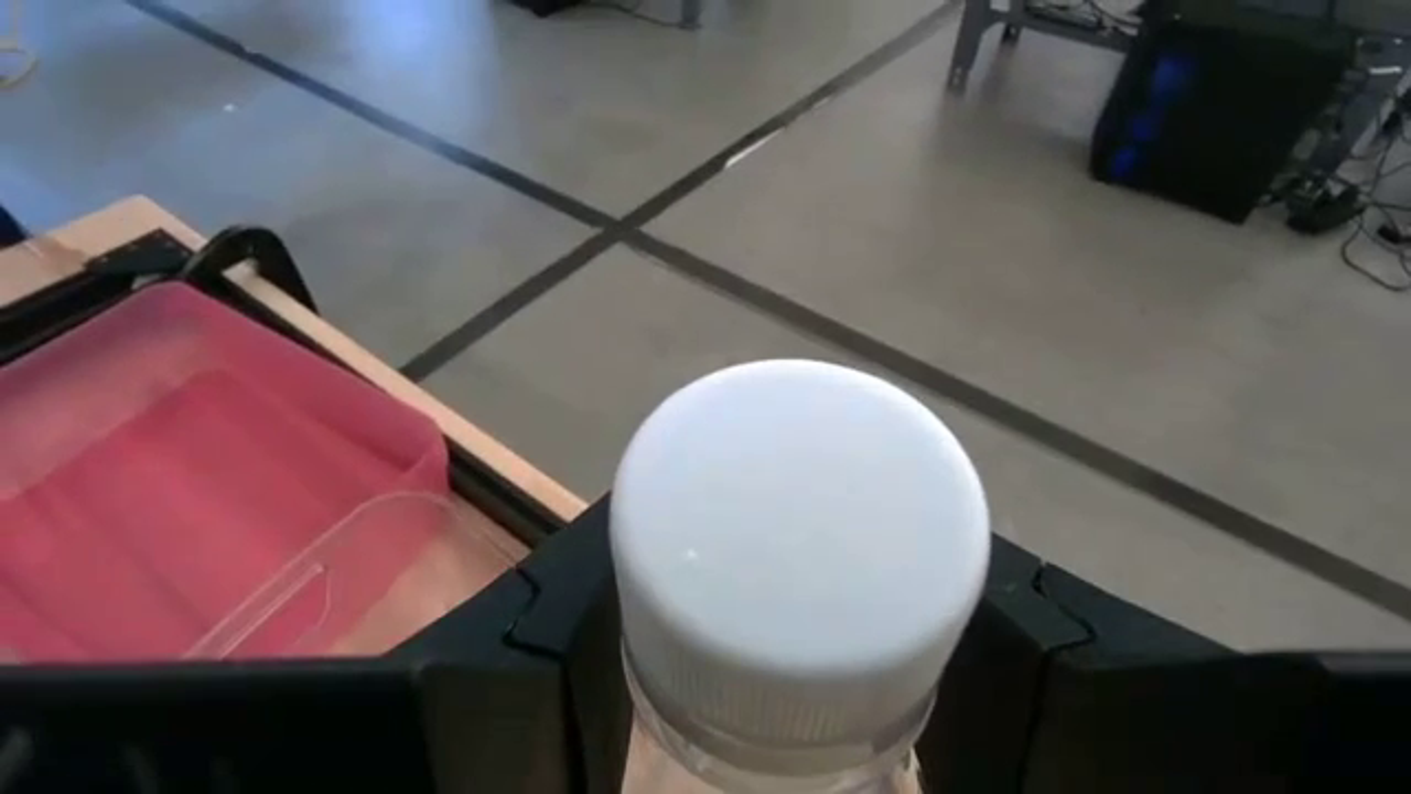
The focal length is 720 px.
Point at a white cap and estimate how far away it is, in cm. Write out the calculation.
Position in the image: (801, 517)
Endpoints: (621, 587), (989, 542)
Apparent size = sqrt((989 - 621)**2 + (587 - 542)**2) = 371 px
Real size ~ 3.0 cm
Depth = focal length * real size / apparent size = 720 * 3.0 / 371 = 5.8 cm
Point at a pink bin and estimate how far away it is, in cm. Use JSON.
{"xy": [228, 497], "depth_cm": 42.8}
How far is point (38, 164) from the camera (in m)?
2.405
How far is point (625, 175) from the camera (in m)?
2.328
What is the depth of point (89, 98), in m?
2.725
